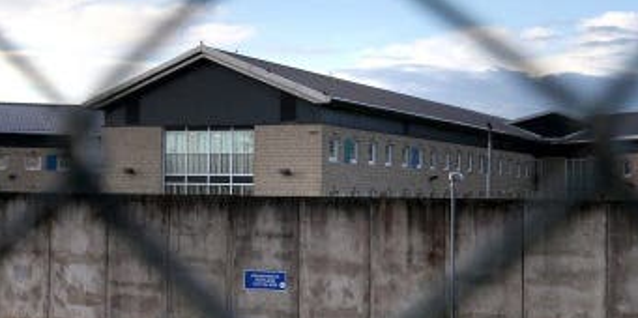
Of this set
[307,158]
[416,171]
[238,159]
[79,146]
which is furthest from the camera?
[307,158]

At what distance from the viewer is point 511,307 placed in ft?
37.2

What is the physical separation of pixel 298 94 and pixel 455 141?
1289mm

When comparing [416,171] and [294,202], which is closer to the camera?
[416,171]

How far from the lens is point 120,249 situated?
12.5 metres

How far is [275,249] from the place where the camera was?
477 inches

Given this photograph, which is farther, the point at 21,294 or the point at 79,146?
the point at 21,294

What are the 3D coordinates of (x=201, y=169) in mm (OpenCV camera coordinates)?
(-2102, 184, 17218)

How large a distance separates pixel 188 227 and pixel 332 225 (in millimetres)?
1966

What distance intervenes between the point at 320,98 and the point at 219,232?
29.4ft

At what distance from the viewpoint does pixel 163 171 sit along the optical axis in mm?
6061

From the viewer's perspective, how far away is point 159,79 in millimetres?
1524

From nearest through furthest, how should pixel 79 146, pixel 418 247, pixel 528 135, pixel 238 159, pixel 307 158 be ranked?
pixel 79 146, pixel 528 135, pixel 418 247, pixel 238 159, pixel 307 158

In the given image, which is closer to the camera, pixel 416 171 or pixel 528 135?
pixel 528 135

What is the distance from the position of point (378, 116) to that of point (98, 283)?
31.6 ft

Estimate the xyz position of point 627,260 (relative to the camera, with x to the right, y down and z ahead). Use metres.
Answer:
(3.44, 1.14, 10.72)

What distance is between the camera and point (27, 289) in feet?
43.1

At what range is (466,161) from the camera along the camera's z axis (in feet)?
11.1

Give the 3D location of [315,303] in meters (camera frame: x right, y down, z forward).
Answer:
(-0.05, 1.81, 12.04)

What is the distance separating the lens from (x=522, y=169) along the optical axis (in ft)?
5.34

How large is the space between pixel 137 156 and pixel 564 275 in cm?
951

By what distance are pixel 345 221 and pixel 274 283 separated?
1.23 metres

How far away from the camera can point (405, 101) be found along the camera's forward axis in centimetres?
245
